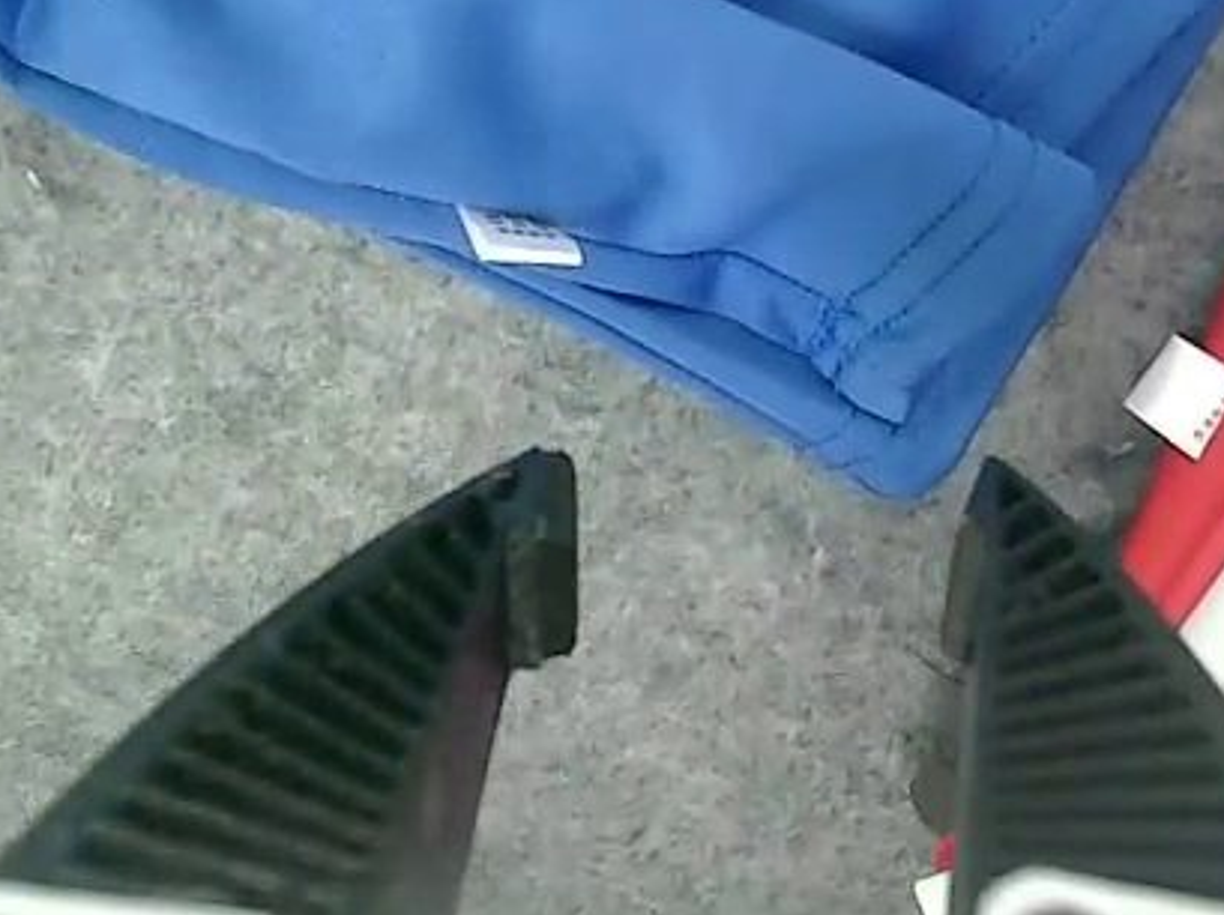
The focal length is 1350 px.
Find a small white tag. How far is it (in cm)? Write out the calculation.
Position in the image: (1186, 393)
Opposite edges: (1159, 434), (1210, 357)
Span in the image = √((1210 − 1159)² + (434 − 357)²) = 92 px
Real span ≈ 1.4 cm
Distance = focal length × real span / span in the image = 1350 × 1.4 / 92 = 20.5 cm
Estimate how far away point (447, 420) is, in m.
0.220
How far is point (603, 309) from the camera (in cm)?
20.4
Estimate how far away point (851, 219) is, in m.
0.192
